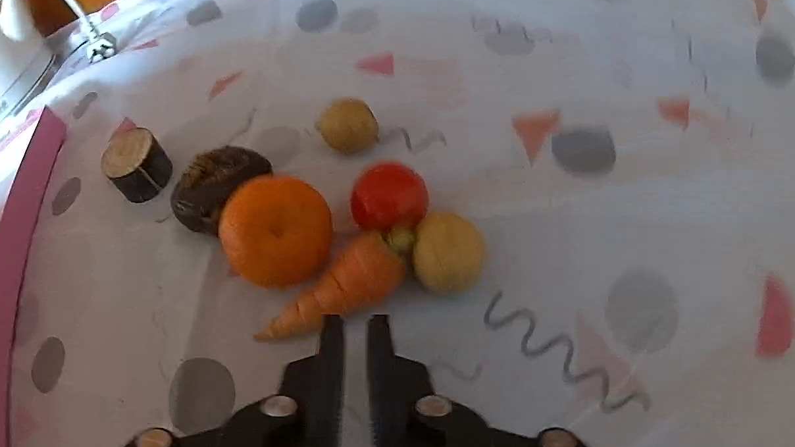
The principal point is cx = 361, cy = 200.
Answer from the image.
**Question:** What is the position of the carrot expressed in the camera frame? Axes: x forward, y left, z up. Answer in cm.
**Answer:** (13.1, -0.5, -1.7)

